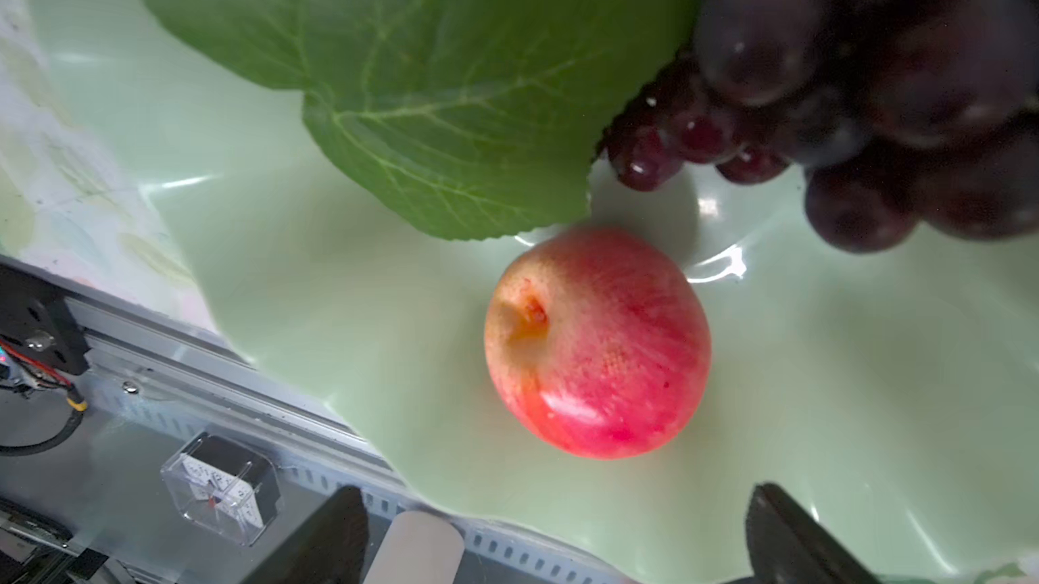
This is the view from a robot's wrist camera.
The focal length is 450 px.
### Is the red apple at pixel (597,341) small enough across to fit a 0.1 m opening?
Yep.

### what is distance of the red apple at pixel (597,341) to the camera
Round it.
It's roughly 0.11 m from the lens.

### From the camera, how far is the green leaf at pixel (398,53)? Round it.
That's 0.07 m.

